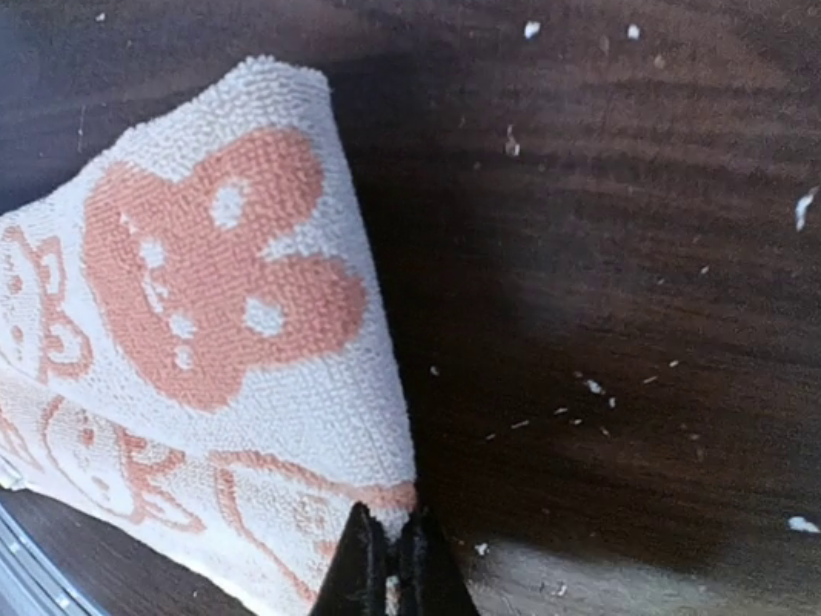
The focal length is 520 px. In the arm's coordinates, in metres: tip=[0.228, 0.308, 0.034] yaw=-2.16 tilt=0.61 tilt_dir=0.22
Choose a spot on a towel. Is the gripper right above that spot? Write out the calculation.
Towel: pixel (168, 346)
Where the gripper would land: (441, 474)
Offset right in the image: about -0.049 m
Offset up in the image: about 0.034 m
Image right, in the arm's axes = (cos(yaw), sin(yaw)) = (cos(-2.16), sin(-2.16)) = (-0.556, -0.831)
Image up, in the arm's axes = (-sin(yaw), cos(yaw)) = (0.831, -0.556)
Move = offset right * image right + offset up * image up = -0.049 * (-0.556, -0.831) + 0.034 * (0.831, -0.556) = (0.055, 0.022) m
New position = tip + move = (0.228, 0.308) + (0.055, 0.022) = (0.283, 0.330) m
Length of the move = sqrt(0.055^2 + 0.022^2) = 0.059 m
Lined up (within 0.02 m)? 0.059 >= 0.02, so no
